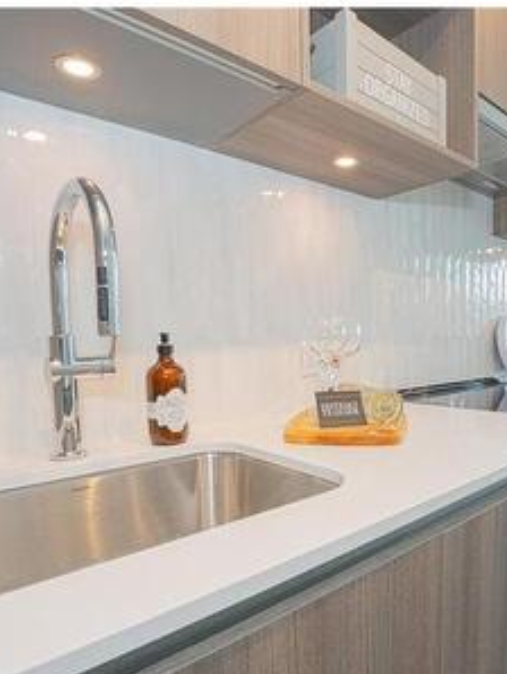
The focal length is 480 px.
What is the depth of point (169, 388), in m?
0.935
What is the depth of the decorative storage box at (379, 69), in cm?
96.4
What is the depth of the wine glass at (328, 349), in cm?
128.3
